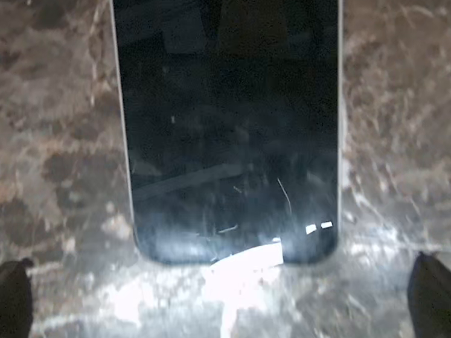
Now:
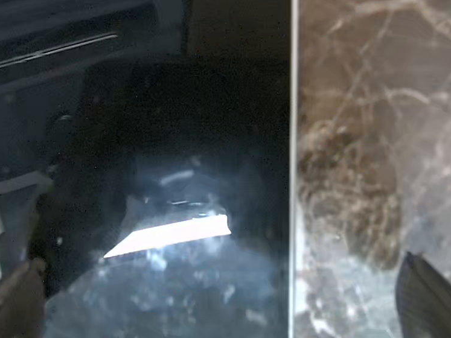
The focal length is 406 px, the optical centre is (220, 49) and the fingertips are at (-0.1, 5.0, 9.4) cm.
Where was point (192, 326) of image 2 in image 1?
[266, 188]
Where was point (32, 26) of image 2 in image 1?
out of view
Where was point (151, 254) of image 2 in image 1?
[238, 128]
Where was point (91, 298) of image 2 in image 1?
[192, 167]
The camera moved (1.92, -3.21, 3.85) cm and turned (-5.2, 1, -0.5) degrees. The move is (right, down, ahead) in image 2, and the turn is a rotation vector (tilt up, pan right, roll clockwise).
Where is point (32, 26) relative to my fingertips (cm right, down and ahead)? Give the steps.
Match in image 1: out of view, so can't triangulate
Estimated depth ≈ 8.7 cm
Right of the camera = (x - centre x) · depth / focal length = (32 - 220) · 8.7 / 406 = -4.0 cm
Down from the camera = (y - centre y) · depth / focal length = (26 - 49) · 8.7 / 406 = -0.5 cm
From the fingertips = (right, down, depth) - fingertips = (-4.0, -0.5, 8.7) - (-0.1, 5.0, 9.4) = (-3.9, -5.5, -0.7) cm
Would closing now pinch that exact spot? no
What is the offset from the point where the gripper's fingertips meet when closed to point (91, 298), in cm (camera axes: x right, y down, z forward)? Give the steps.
Match in image 1: (192, 167)
Lens distortion: small
Corrected for the turn = (192, 167) rotated by (5.2, -1, 0.5) degrees = (185, 128)
Parallax in y = 128 - 298 = -170 px
Pixels from centre = 128 - 49 = 79 px
Depth = (focal length · move down - pixels from centre · move ahead) / parallax = (406 · (-3.21) - 79 · 3.85) / (-170) = (-1303.26 - 304.15) / (-170) = -1607.41 / (-170) = 9.5 cm
Right of the camera ≈ -3.0 cm
Down from the camera ≈ 5.5 cm
From the fingertips = (right, down, depth) - fingertips = (-3.0, 5.5, 9.5) - (-0.1, 5.0, 9.4) = (-2.9, 0.5, 0.1) cm
Would closing now pinch that exact spot? maybe
